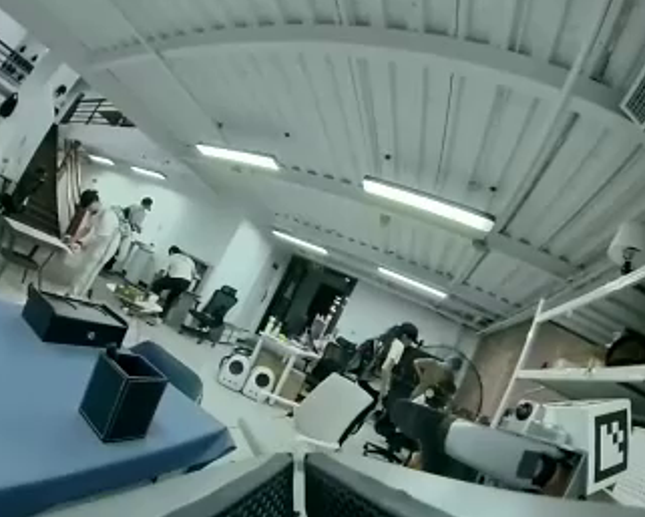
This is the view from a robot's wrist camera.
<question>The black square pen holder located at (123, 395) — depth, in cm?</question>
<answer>35 cm</answer>
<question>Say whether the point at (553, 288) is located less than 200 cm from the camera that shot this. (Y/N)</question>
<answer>N</answer>
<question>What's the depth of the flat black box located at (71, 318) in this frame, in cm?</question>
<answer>56 cm</answer>
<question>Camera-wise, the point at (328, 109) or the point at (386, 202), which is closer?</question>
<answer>the point at (328, 109)</answer>
